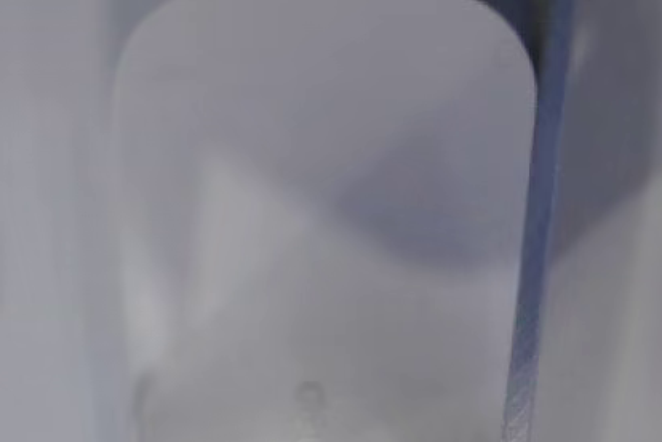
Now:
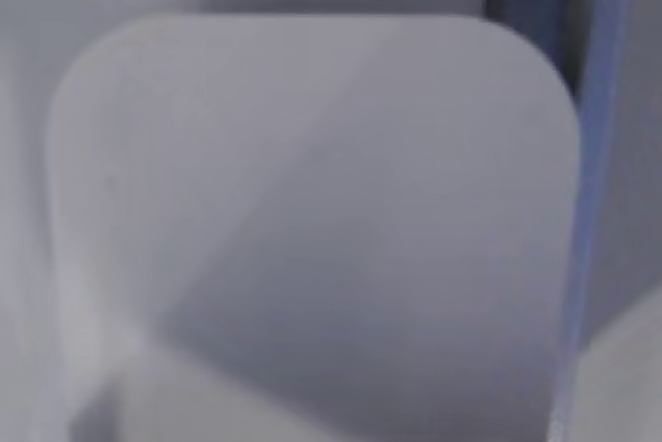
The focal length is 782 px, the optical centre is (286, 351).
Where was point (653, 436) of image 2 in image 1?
[619, 377]
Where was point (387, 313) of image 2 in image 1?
[386, 231]
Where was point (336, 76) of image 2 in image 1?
[348, 38]
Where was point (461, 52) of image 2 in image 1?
[444, 19]
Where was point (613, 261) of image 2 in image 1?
[581, 220]
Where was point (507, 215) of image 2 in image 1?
[481, 150]
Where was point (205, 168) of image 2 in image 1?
[244, 112]
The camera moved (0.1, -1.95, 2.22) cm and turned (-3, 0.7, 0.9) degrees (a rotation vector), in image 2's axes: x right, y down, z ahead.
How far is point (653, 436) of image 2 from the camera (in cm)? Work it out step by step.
Same point in image 1: (619, 377)
Lens distortion: small
Corrected for the turn = (619, 377) rotated by (3, -0.7, -0.9) degrees = (608, 331)
Disparity in y = 331 - 436 = -105 px
Pixels from centre = 331 - 351 = -20 px
Depth = (focal length * move down - pixels from centre * move ahead) / disparity = (782 * (-1.95) - (-20) * 2.22) / (-105) = (-1524.9 - (-44.4)) / (-105) = -1480.5 / (-105) = 14.1 cm
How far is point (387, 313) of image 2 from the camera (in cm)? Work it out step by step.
Same point in image 1: (386, 231)
Lens distortion: small
Corrected for the turn = (386, 231) rotated by (3, -0.7, -0.9) degrees = (375, 187)
Disparity in y = 187 - 313 = -126 px
Pixels from centre = 187 - 351 = -164 px
Depth = (focal length * move down - pixels from centre * move ahead) / disparity = (782 * (-1.95) - (-164) * 2.22) / (-126) = (-1524.9 - (-364.08)) / (-126) = -1160.82 / (-126) = 9.2 cm
